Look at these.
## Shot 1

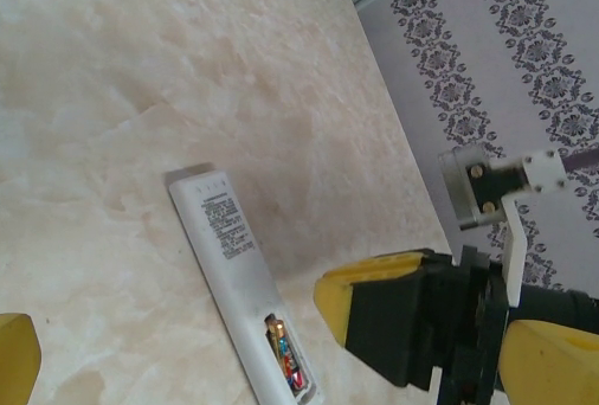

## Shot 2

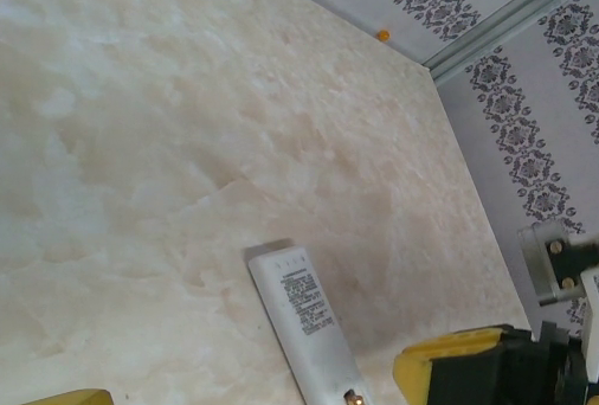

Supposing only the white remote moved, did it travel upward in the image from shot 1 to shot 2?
no
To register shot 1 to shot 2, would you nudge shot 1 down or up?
down
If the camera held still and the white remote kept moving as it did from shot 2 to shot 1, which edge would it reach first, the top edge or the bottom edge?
the top edge
